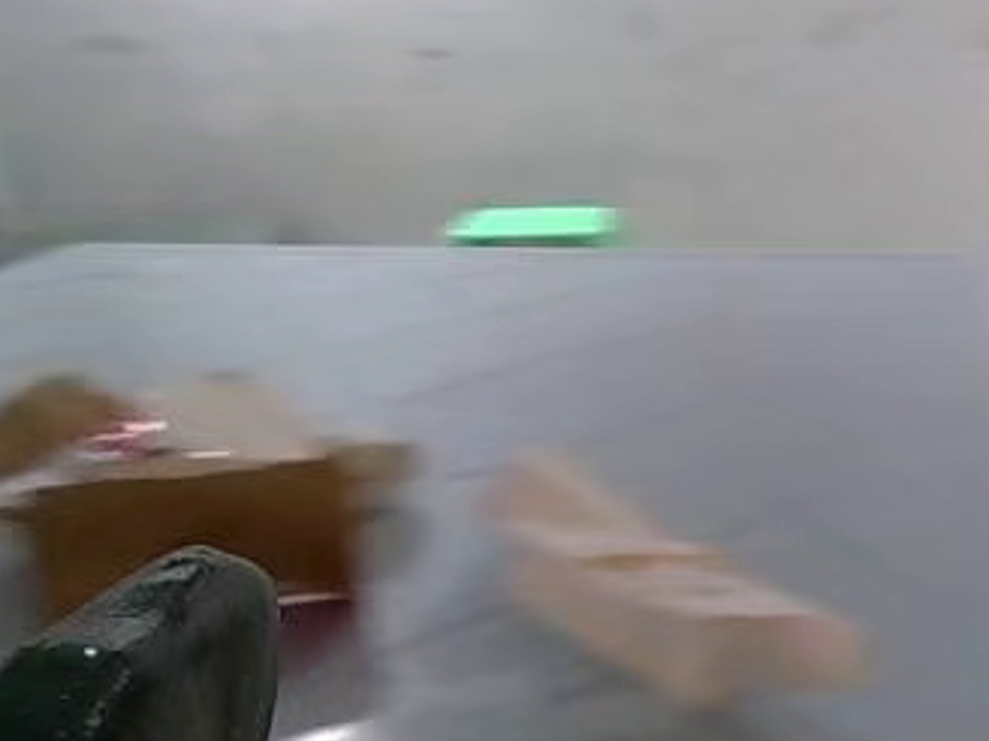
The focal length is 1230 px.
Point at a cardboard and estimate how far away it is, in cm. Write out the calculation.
Position in the image: (664, 606)
Edges: (490, 505), (808, 688)
Span in pixels = √((808 − 490)² + (688 − 505)²) = 367 px
Real span ≈ 10.5 cm
Depth = focal length × real span / span in pixels = 1230 × 10.5 / 367 = 35.2 cm
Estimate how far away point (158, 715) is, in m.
0.074
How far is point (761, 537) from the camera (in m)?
0.436
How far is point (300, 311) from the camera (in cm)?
84.6
